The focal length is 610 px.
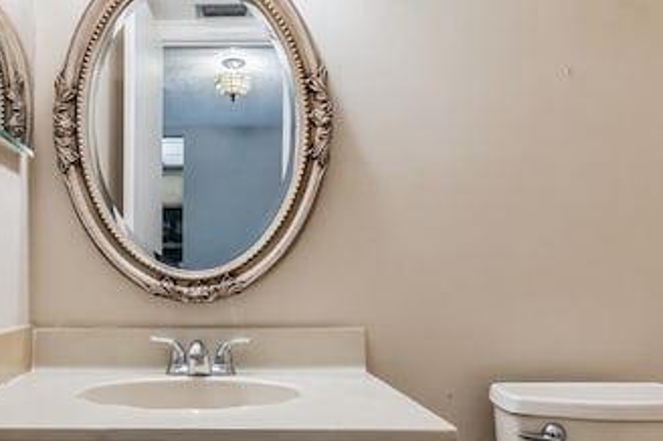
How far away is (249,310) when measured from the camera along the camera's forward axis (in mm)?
1362

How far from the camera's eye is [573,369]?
147 cm

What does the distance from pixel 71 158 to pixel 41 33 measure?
30cm

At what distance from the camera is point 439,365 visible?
1417 mm

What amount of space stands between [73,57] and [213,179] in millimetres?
418

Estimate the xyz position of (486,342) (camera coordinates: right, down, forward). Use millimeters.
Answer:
(335, 279, 1442)

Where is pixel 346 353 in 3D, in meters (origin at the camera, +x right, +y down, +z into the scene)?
(0.03, 0.29, 1.36)

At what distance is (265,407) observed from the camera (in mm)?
953

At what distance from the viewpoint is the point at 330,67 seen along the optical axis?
4.72 feet

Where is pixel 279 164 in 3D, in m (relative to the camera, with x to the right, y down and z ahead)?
(-0.12, -0.12, 1.39)

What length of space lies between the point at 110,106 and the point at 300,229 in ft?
1.70

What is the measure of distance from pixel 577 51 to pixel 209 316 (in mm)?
1022

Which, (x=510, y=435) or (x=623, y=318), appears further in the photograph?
(x=623, y=318)

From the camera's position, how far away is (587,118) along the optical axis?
1.53 metres

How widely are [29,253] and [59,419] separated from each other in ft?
1.95

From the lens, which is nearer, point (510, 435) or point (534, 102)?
point (510, 435)

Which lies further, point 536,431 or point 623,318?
point 623,318

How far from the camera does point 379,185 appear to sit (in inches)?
56.6

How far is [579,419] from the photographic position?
1204mm

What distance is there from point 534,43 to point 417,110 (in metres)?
0.30

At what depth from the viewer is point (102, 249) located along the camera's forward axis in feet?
4.29
